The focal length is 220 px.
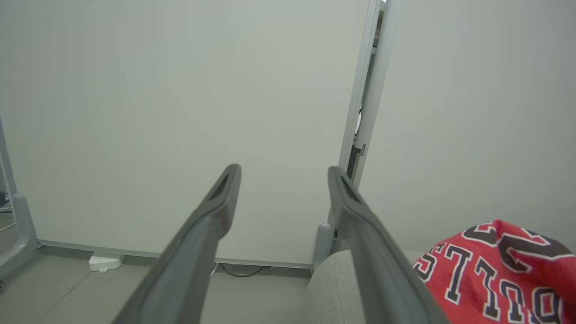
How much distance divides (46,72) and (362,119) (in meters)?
0.826

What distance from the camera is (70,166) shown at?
59.9 cm

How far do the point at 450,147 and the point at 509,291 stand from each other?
1.668 feet

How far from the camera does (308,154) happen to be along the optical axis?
0.613 meters

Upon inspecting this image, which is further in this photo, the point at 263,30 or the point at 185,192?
the point at 185,192

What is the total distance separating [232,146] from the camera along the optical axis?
1.964ft

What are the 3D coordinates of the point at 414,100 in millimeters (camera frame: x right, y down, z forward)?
(336, -160, 573)

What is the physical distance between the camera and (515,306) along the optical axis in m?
0.186

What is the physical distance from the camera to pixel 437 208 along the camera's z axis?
2.223 feet

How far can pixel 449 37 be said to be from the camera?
0.526 m

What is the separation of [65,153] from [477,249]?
2.969ft

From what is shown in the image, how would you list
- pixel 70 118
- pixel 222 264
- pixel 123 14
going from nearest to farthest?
1. pixel 123 14
2. pixel 70 118
3. pixel 222 264

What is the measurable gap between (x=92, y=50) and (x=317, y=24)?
21.64 inches

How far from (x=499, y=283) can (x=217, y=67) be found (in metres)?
0.618

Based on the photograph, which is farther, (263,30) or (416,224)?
(416,224)

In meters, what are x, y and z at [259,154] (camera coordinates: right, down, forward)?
(-0.076, -0.017, 0.608)

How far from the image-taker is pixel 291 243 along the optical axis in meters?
0.704

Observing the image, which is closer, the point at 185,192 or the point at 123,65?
the point at 123,65

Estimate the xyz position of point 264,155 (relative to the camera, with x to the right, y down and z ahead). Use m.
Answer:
(-0.062, -0.013, 0.610)

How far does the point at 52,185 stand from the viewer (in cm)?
61.4

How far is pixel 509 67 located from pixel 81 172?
1209mm

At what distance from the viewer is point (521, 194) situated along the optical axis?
66.7 cm

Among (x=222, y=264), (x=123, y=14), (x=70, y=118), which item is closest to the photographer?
(x=123, y=14)
